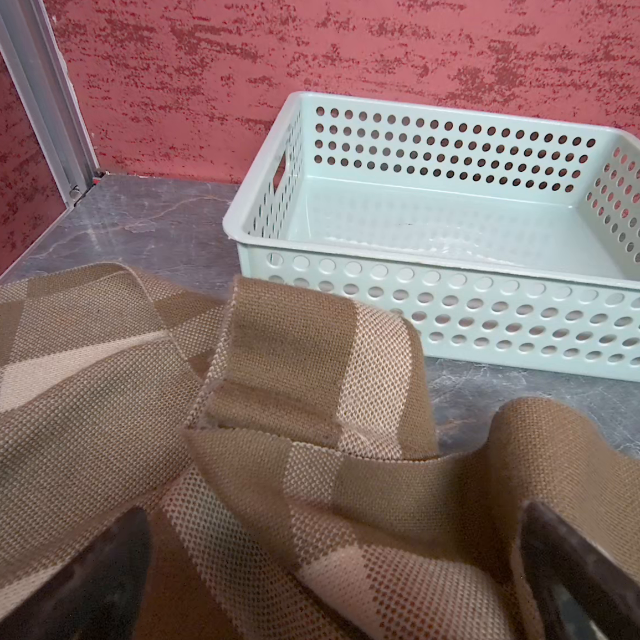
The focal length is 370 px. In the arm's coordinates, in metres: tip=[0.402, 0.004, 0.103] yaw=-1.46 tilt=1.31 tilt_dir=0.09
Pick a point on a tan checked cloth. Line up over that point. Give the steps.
Tan checked cloth: at (60, 409)
Going straight down, the gripper lands at: (325, 570)
Offset right in the picture ≈ -0.148 m
Offset up in the picture ≈ 0.084 m
Picture right, in the arm's axes = (cos(yaw), sin(yaw)) = (cos(-1.46), sin(-1.46)) = (0.111, -0.994)
Picture up, in the arm's axes = (-sin(yaw), cos(yaw)) = (0.994, 0.111)
Move = offset right × picture right + offset up × picture up = -0.148 × (0.111, -0.994) + 0.084 × (0.994, 0.111) = (0.067, 0.156) m
Target = tip + move = (0.402, 0.004) + (0.067, 0.156) = (0.469, 0.160) m
Distance to move = √(0.067² + 0.156²) = 0.170 m
Already lined up (within 0.02 m)? 0.170 ≥ 0.02, so no
